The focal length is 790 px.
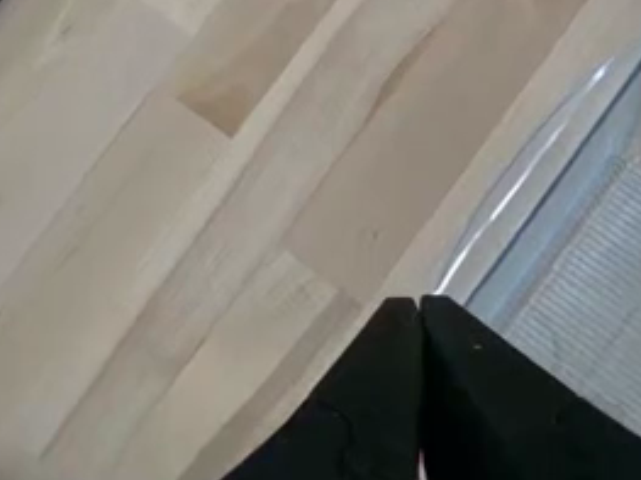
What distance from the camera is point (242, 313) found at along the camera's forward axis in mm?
341

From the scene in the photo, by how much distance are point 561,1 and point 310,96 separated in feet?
0.388

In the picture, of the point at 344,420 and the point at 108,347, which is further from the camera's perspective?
the point at 108,347

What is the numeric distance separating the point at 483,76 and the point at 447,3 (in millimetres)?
39

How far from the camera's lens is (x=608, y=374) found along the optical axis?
1.018 ft

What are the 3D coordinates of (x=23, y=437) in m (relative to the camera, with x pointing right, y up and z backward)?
(-0.128, -0.085, -0.349)

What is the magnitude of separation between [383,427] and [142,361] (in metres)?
0.290

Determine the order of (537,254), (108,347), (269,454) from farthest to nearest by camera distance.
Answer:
1. (108,347)
2. (537,254)
3. (269,454)

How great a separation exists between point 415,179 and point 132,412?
156 millimetres

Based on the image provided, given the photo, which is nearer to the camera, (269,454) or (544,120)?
(269,454)

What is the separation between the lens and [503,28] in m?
0.341

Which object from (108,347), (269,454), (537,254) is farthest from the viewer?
(108,347)

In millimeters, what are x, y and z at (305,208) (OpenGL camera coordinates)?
(-6, 14, -344)

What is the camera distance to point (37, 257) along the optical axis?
0.361 meters

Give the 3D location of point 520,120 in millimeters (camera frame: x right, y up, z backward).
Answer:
(86, 51, -334)

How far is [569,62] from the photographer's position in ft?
1.095

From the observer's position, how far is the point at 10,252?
1.194 ft

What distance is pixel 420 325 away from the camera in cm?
9.5

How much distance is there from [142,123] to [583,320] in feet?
0.694

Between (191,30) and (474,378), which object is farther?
(191,30)

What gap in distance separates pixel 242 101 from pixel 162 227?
6.7 cm

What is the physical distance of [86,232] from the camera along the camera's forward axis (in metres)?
0.359

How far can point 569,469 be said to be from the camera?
6.2 centimetres
